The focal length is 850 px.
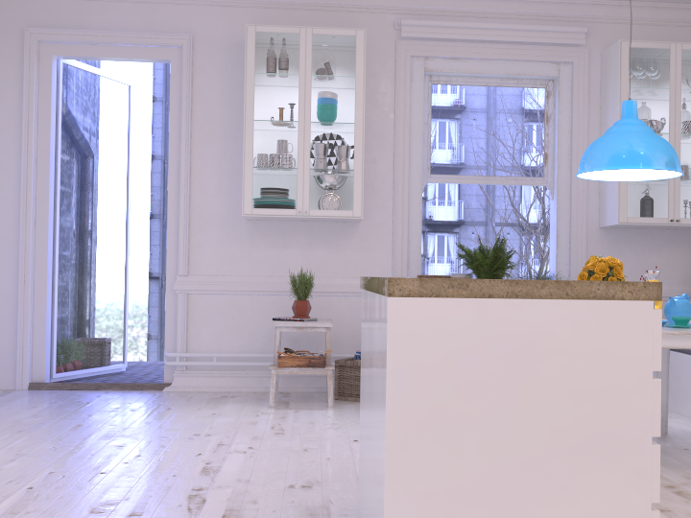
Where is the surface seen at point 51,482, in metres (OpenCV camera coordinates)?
(-1.17, 0.89, 3.45)

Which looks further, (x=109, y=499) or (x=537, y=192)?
(x=537, y=192)

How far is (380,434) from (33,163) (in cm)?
479

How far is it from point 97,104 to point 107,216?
2.91 ft

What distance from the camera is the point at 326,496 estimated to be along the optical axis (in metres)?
3.25

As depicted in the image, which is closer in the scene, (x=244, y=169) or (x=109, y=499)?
(x=109, y=499)

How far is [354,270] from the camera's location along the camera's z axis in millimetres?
6229

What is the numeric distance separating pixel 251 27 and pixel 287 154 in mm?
900

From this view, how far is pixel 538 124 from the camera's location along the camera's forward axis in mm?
6447

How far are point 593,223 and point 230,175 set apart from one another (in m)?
2.71

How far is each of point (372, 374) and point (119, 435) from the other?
2491 mm

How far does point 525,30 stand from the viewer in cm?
622

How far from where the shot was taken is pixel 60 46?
20.4 ft

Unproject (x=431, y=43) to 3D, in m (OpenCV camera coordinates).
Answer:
(0.64, -1.59, 6.27)

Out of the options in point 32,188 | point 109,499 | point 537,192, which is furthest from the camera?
point 537,192

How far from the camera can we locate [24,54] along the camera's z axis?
6.12m

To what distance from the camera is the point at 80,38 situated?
20.2 ft

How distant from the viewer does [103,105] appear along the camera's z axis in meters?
6.89

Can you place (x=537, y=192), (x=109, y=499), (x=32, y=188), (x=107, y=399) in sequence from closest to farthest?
1. (x=109, y=499)
2. (x=107, y=399)
3. (x=32, y=188)
4. (x=537, y=192)

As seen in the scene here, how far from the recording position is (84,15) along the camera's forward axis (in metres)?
6.19

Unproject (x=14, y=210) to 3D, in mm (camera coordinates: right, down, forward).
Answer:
(-2331, -342, 6146)

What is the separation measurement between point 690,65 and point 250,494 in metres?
4.50
